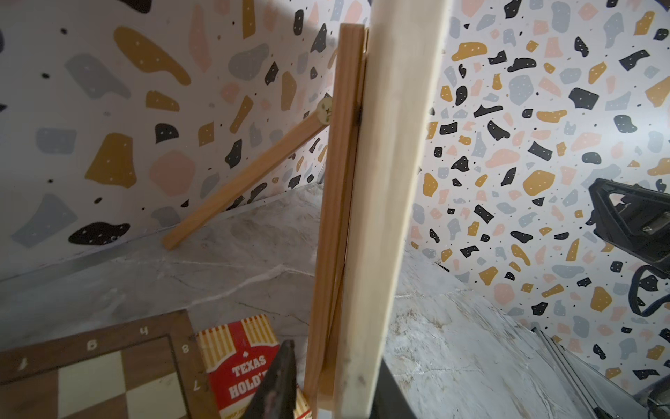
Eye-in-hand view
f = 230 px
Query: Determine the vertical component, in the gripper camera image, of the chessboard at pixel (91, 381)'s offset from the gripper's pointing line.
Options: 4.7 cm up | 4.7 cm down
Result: 4.7 cm down
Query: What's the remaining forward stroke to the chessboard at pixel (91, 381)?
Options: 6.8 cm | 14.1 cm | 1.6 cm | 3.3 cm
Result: 1.6 cm
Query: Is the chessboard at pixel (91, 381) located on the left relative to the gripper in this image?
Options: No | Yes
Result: Yes
